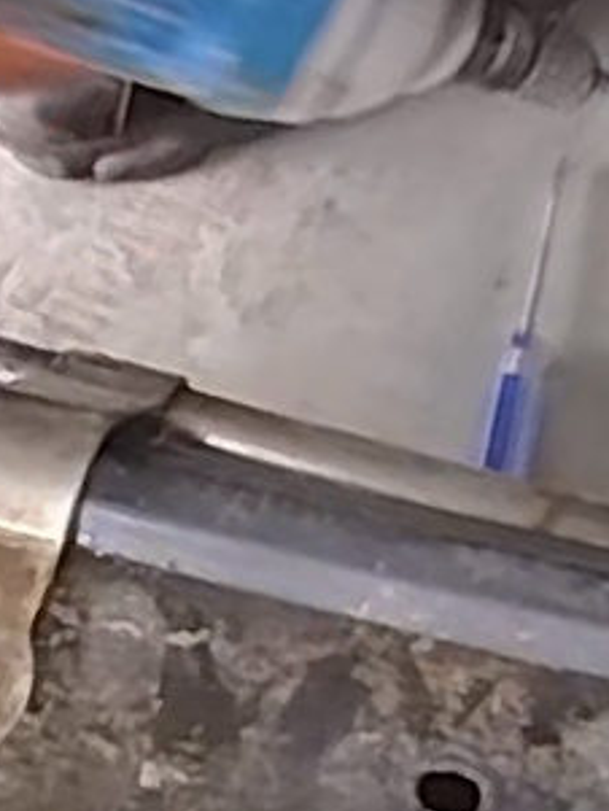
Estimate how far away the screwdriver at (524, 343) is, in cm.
63.3
